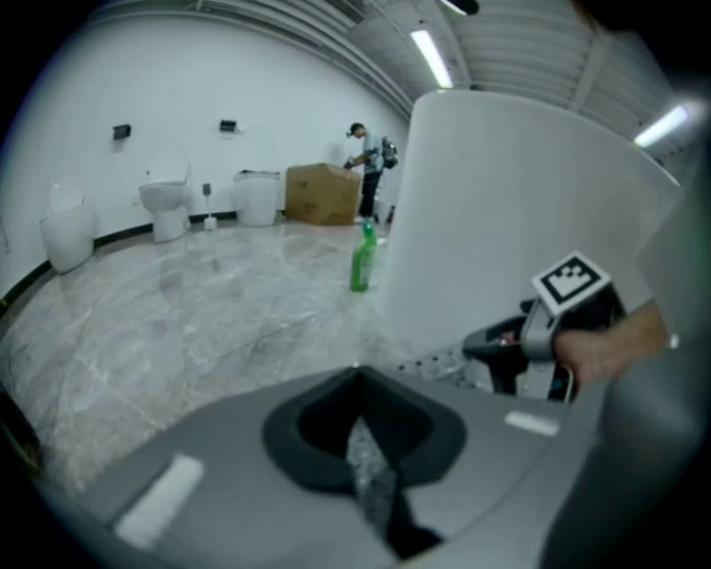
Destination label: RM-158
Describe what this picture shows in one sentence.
A fisheye view of a white-walled room with several toilets, a green bottle on the floor, a person by a big cardboard box, and a hand holding a gripper device with a square black-and-white marker.
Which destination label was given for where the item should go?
RM-158
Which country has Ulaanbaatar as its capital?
Ulaanbaatar is the capital of Mongolia.
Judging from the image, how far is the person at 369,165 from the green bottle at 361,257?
I get 213.5 centimetres.
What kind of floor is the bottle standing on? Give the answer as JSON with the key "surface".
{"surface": "shiny grey marble-look floor"}
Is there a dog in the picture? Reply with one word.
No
